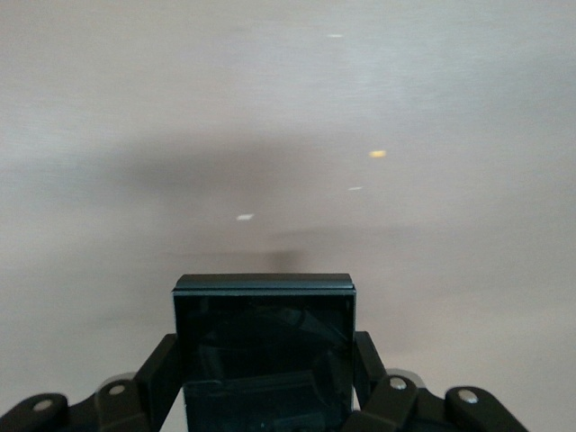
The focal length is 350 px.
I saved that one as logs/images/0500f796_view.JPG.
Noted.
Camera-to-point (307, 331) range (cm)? 13.5 cm
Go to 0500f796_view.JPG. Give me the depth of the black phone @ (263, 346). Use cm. 13.6 cm
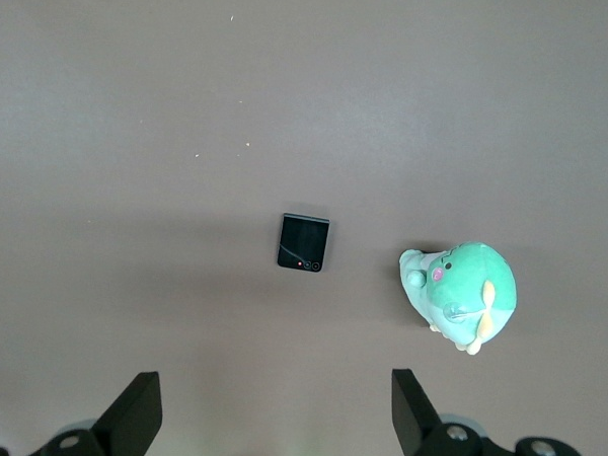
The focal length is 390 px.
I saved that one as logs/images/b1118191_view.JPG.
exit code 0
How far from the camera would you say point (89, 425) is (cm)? 68.2 cm
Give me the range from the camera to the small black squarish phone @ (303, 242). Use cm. 61.2 cm
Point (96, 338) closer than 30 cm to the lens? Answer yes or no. no
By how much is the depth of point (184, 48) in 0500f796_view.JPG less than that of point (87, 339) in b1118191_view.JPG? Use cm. 48.4 cm
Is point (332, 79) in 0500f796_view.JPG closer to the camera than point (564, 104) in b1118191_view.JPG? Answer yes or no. yes
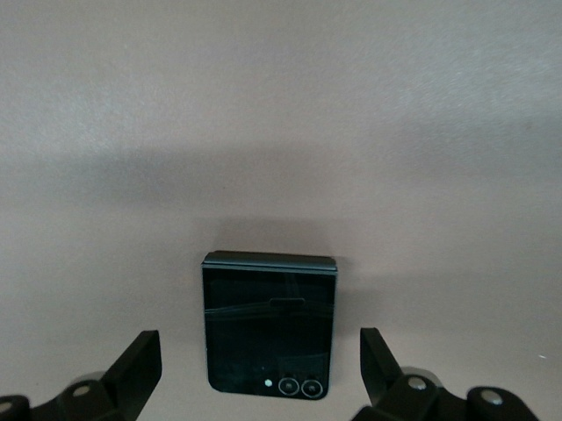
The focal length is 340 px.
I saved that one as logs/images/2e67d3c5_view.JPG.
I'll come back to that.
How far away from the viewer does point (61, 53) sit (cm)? 17.3 cm
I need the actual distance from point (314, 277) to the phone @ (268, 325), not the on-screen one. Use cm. 3.7 cm
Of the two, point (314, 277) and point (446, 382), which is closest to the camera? point (314, 277)
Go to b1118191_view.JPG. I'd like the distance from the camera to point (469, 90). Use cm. 57.8 cm
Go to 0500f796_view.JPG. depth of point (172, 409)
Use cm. 22.9 cm
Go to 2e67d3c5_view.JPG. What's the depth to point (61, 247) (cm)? 19.9 cm
